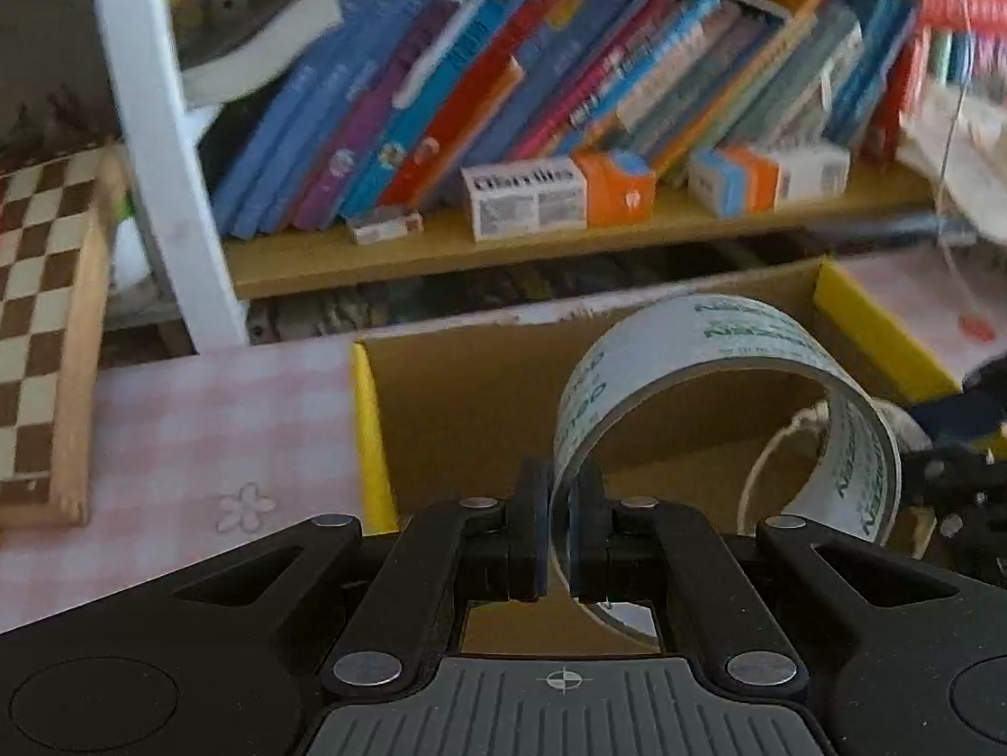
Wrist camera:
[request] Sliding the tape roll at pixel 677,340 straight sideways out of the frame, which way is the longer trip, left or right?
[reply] left
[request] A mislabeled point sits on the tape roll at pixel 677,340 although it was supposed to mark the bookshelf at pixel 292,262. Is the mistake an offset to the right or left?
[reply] right
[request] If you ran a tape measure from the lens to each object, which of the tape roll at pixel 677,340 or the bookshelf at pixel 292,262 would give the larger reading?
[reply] the bookshelf
